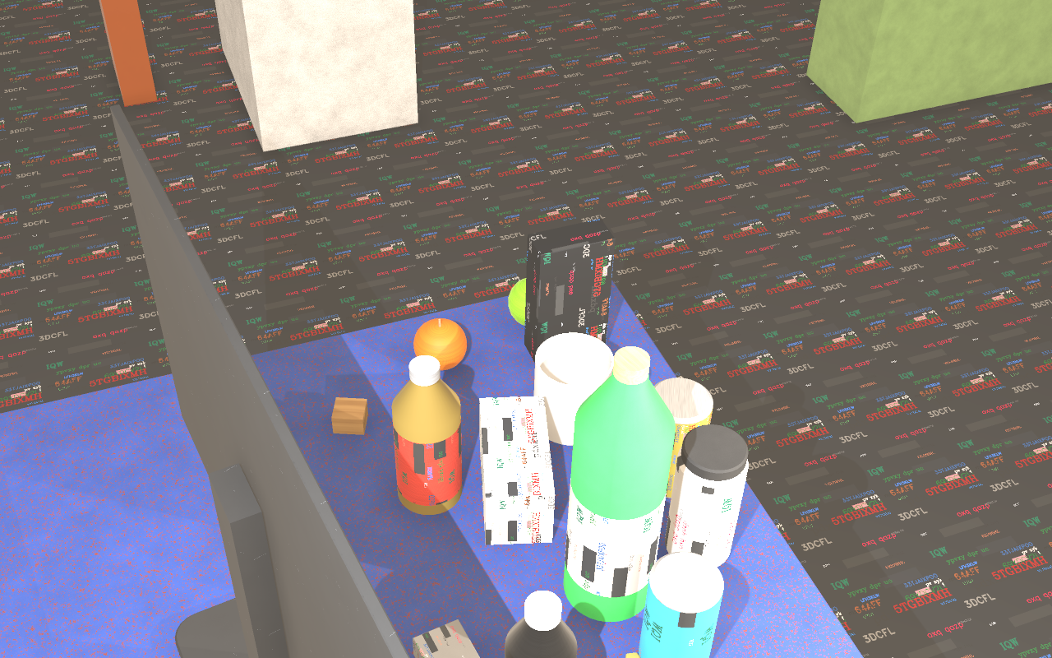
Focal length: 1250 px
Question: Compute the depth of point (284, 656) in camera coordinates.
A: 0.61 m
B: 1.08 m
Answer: B

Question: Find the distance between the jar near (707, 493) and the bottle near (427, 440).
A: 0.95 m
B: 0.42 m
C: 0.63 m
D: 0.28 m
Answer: D

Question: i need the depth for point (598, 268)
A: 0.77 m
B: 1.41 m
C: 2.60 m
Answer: B

